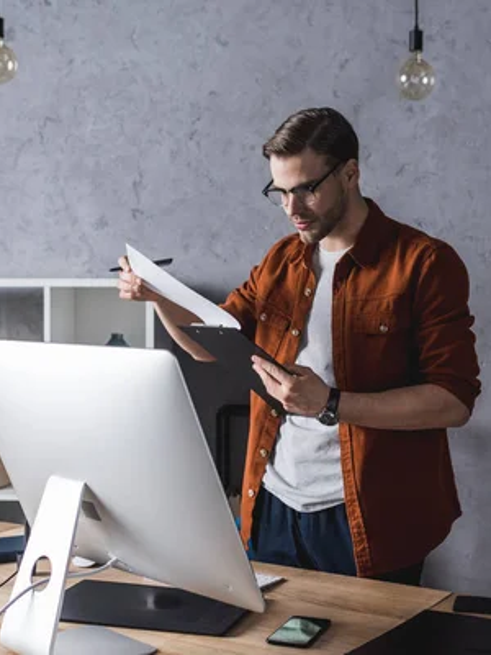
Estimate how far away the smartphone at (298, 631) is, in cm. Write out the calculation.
Edges: (266, 641), (331, 623)
Real span across the line of sight ≈ 9.8 cm
Apparent span = √((331 - 266)² + (641 - 623)²) = 67 px
Focal length ≈ 1020 px
Depth = focal length × real span / apparent span = 1020 × 9.8 / 67 = 149.2 cm
